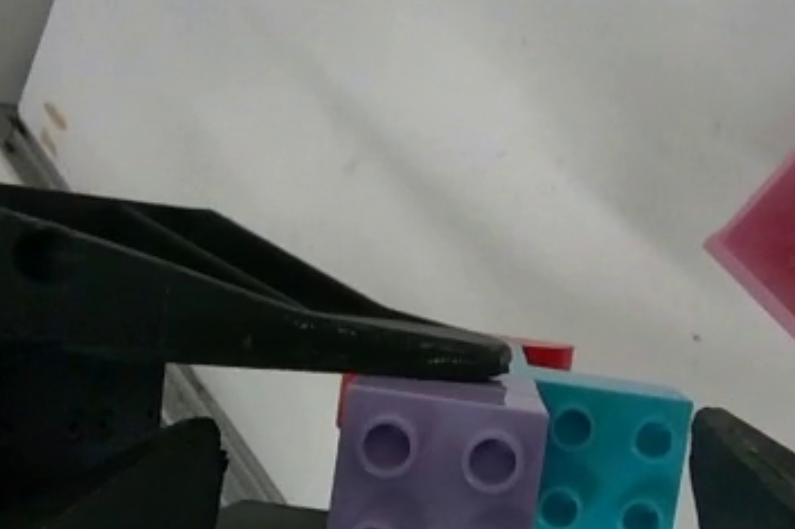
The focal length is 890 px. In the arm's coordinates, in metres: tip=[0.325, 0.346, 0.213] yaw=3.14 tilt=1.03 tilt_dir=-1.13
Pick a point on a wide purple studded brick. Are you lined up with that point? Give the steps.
Wide purple studded brick: at (440, 458)
Where the gripper would land if lowered vertically: (455, 431)
Error right in the picture ~ 0.007 m
Error up in the picture ~ -0.002 m
Picture right, in the arm's axes = (cos(yaw), sin(yaw)) = (cos(3.14), sin(3.14)) = (-1.000, 0.002)
Picture up, in the arm's axes = (-sin(yaw), cos(yaw)) = (-0.002, -1.000)
Move = error right * picture right + error up * picture up = 0.007 * (-1.000, 0.002) + (-0.002) * (-0.002, -1.000) = (-0.007, 0.002) m
Goal = tip + move = (0.325, 0.346) + (-0.007, 0.002) = (0.318, 0.348) m
Length of the move = sqrt((-0.007)**2 + 0.002**2) = 0.007 m
Lined up (within 0.02 m)? 0.007 < 0.02, so yes
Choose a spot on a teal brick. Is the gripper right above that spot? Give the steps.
Teal brick: at (613, 458)
Where the gripper would land if lowered vertically: (455, 431)
Error right in the picture ~ 0.013 m
Error up in the picture ~ -0.007 m
Picture right, in the arm's axes = (cos(yaw), sin(yaw)) = (cos(3.14), sin(3.14)) = (-1.000, 0.002)
Picture up, in the arm's axes = (-sin(yaw), cos(yaw)) = (-0.002, -1.000)
Move = error right * picture right + error up * picture up = 0.013 * (-1.000, 0.002) + (-0.007) * (-0.002, -1.000) = (-0.013, 0.007) m
Goal = tip + move = (0.325, 0.346) + (-0.013, 0.007) = (0.312, 0.353) m
Length of the move = sqrt((-0.013)**2 + 0.007**2) = 0.015 m
Lined up (within 0.02 m)? 0.015 < 0.02, so yes
